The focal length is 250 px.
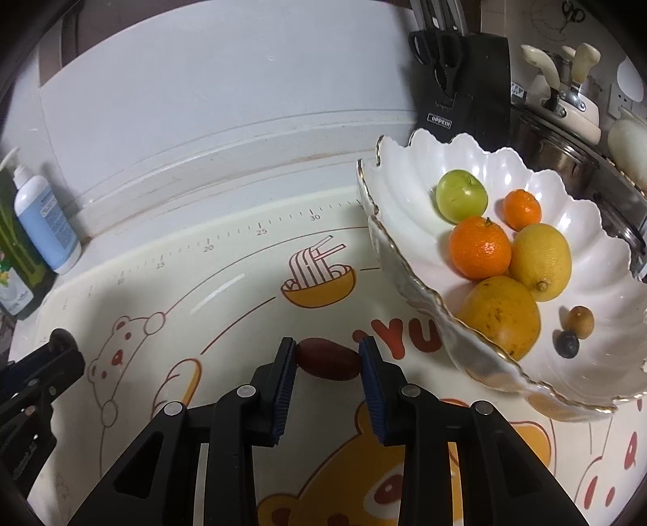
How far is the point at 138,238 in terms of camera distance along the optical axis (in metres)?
0.216

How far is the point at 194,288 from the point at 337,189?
0.172m

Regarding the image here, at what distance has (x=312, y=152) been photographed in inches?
12.06

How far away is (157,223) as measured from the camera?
23.1 cm

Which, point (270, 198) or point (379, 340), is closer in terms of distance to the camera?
point (379, 340)

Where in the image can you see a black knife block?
(464, 81)

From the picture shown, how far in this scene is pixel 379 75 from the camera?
0.263m

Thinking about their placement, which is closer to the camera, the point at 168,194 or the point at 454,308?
the point at 454,308

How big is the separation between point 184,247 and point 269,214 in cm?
8.6

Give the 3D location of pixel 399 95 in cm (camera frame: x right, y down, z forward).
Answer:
(11.1, -28.0, 29.6)

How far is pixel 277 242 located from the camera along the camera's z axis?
201 mm

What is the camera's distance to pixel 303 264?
0.602 feet

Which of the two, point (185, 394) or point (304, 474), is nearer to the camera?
point (304, 474)

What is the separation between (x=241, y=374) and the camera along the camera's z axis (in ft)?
0.422

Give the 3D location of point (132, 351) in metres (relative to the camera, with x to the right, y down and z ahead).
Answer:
(-0.139, 0.053, 0.132)

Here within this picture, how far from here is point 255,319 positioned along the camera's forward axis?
15.3 centimetres

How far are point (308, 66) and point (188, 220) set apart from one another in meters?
0.236

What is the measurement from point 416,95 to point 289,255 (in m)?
0.344
